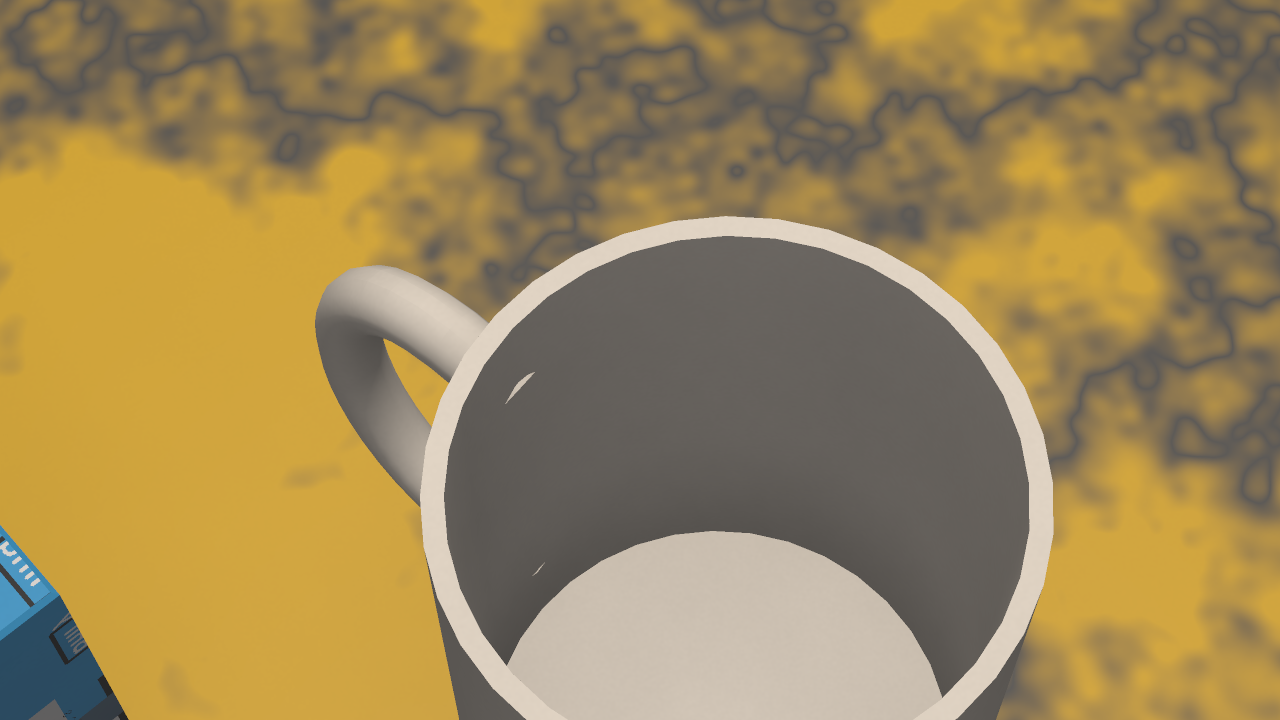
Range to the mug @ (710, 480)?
~41.1 cm
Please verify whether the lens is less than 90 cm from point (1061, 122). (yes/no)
yes
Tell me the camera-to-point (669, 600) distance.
~42.3 cm
